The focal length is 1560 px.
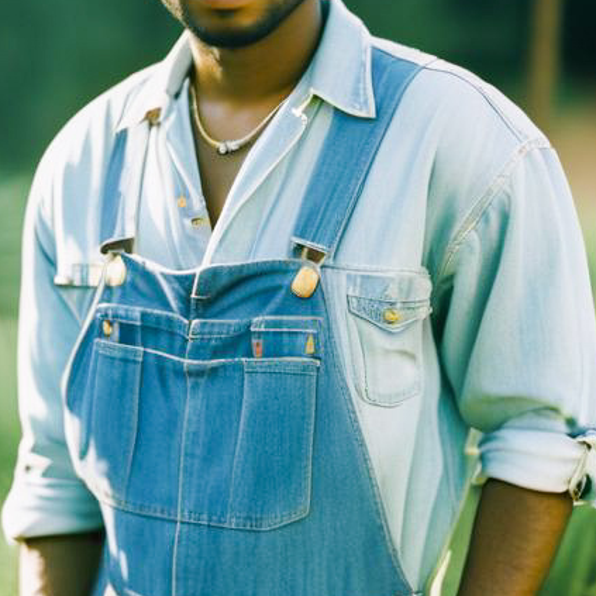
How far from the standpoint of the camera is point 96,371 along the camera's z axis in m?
1.84

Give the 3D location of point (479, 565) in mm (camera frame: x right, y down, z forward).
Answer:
(201, 297, 1738)

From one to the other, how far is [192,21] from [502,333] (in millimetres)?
501

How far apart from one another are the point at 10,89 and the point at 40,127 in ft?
1.00

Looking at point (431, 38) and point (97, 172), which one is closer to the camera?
point (97, 172)

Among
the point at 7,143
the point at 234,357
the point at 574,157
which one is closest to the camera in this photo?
the point at 234,357

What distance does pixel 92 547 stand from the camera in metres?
2.06

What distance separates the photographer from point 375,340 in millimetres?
1718

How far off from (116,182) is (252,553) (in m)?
0.51

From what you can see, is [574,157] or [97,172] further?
[574,157]

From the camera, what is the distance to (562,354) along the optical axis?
67.7 inches

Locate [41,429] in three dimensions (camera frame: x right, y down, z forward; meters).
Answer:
(-0.34, 0.17, 2.04)

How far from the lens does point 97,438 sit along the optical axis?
1.84 metres

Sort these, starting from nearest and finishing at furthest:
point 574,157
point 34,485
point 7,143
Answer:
point 34,485 < point 574,157 < point 7,143

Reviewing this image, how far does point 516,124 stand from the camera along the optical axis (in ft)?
5.73

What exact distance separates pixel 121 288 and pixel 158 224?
89mm

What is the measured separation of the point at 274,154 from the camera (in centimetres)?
178

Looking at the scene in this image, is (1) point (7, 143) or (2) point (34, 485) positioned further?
(1) point (7, 143)

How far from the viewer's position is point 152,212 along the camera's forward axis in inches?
73.6

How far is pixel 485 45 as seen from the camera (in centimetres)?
1075

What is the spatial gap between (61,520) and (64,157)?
47 centimetres

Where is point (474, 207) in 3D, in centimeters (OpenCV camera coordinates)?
(19, -10, 171)

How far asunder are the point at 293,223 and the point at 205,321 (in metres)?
0.15
